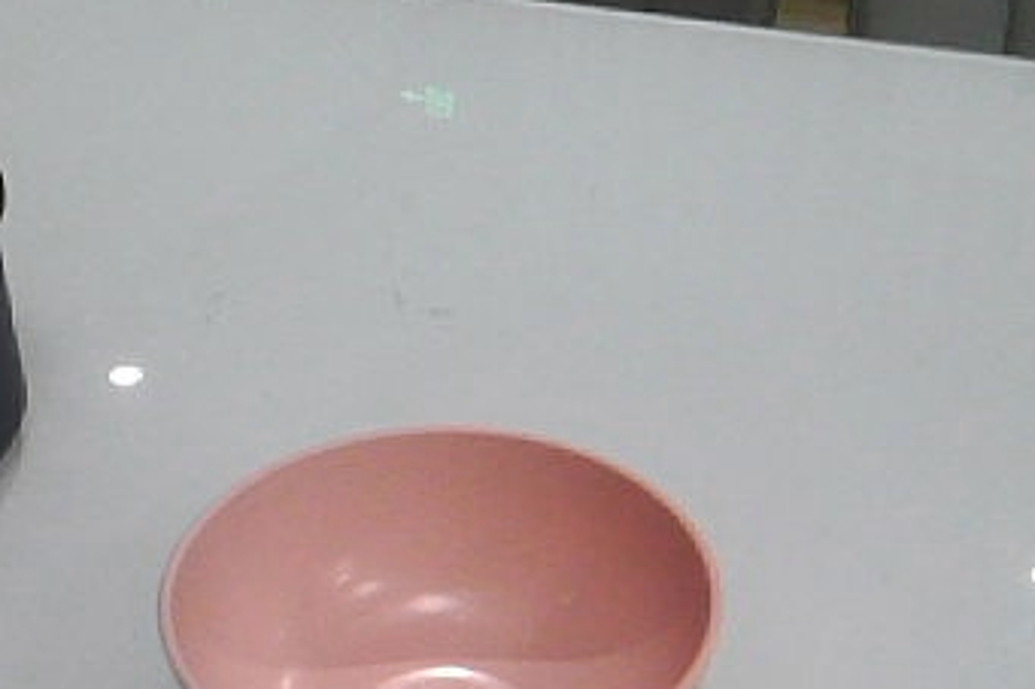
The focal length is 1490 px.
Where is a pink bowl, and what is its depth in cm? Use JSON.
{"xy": [478, 584], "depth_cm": 42.2}
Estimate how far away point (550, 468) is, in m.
0.415
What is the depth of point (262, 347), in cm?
57.2
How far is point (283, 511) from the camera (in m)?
0.402
